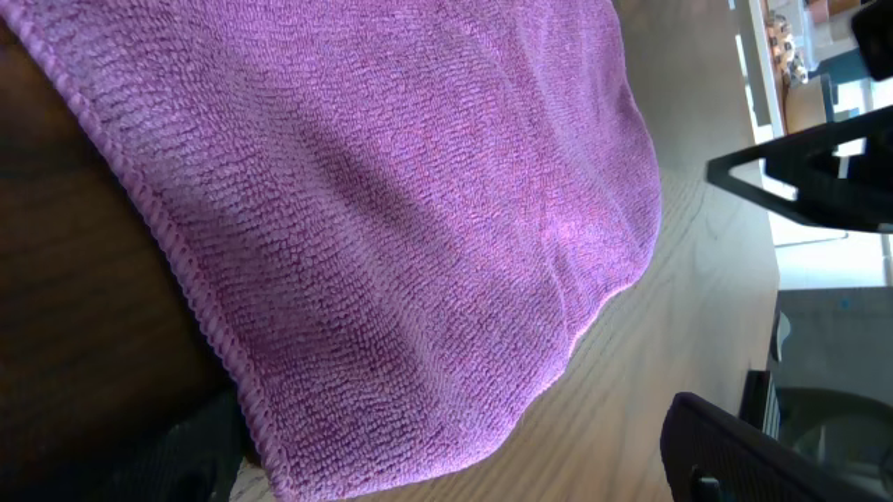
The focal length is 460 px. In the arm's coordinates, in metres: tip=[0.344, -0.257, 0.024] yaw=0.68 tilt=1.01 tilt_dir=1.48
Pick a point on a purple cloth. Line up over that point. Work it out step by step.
Purple cloth: at (380, 154)
Spot straight below the gripper: (388, 403)
Gap right in the image: about 0.003 m
Gap up in the image: about 0.068 m
Image right, in the arm's axes = (cos(yaw), sin(yaw)) = (cos(0.68), sin(0.68)) = (0.778, 0.629)
Image up, in the arm's axes = (-sin(yaw), cos(yaw)) = (-0.629, 0.778)
Move = gap right * image right + gap up * image up = 0.003 * (0.778, 0.629) + 0.068 * (-0.629, 0.778) = (-0.040, 0.055) m
Goal = tip + move = (0.344, -0.257) + (-0.040, 0.055) = (0.304, -0.202) m
Distance to move = sqrt((-0.040)^2 + 0.055^2) = 0.068 m
Lined up before moving (within 0.02 m)? 0.068 >= 0.02, so no
